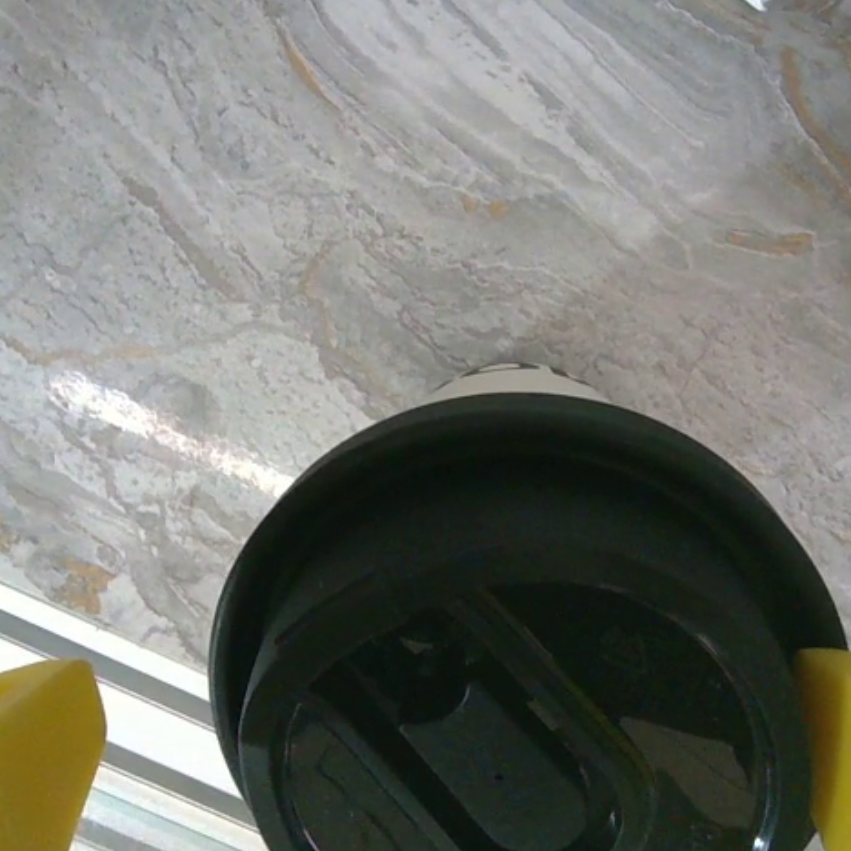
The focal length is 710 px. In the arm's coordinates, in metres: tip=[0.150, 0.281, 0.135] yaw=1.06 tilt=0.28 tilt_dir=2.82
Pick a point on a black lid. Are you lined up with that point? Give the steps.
Black lid: at (522, 650)
Where the gripper would land: (443, 689)
Error right in the image ≈ 0.009 m
Error up in the image ≈ 0.008 m
Image right, in the arm's axes = (cos(yaw), sin(yaw)) = (cos(1.06), sin(1.06)) = (0.489, 0.872)
Image up, in the arm's axes = (-sin(yaw), cos(yaw)) = (-0.872, 0.489)
Move = error right × image right + error up × image up = 0.009 × (0.489, 0.872) + 0.008 × (-0.872, 0.489) = (-0.003, 0.012) m
Target = tip + move = (0.150, 0.281) + (-0.003, 0.012) = (0.147, 0.293) m
Length of the move = √((-0.003)² + 0.012²) = 0.012 m
Lined up (within 0.02 m)? 0.012 < 0.02, so yes
